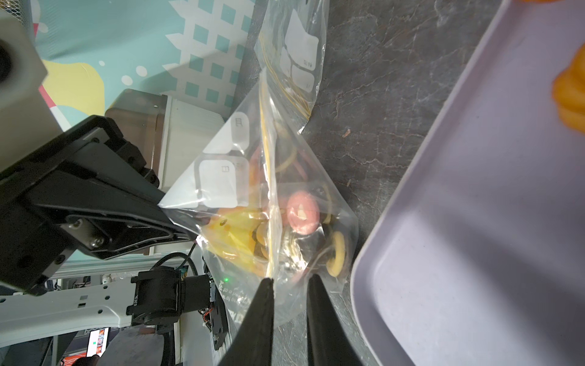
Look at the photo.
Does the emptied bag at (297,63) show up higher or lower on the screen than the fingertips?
The emptied bag at (297,63) is higher in the picture.

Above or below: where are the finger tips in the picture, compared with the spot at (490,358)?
The finger tips appear above the spot at (490,358) in the picture.

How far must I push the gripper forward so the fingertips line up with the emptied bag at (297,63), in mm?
159 mm in the pointing direction.

